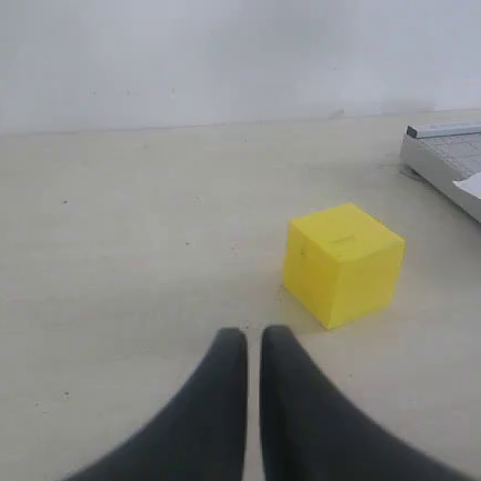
**Question:** How wide does the hand have to open to take the cube? I need it in mm. No need to be exact.
**Answer:** around 86 mm

